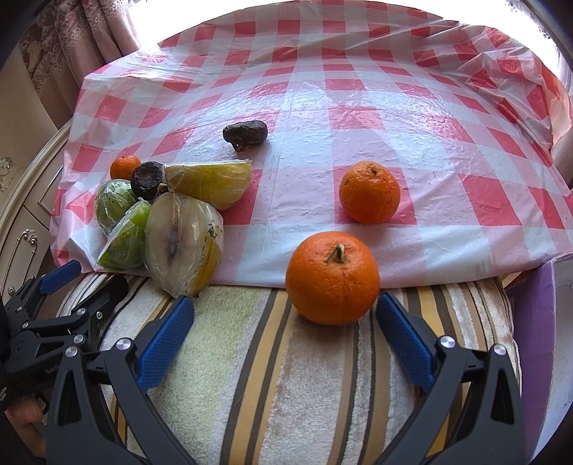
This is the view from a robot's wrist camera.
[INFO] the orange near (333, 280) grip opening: 4.1cm
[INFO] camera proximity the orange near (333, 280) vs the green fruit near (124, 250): the orange
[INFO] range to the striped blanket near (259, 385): 7.8cm
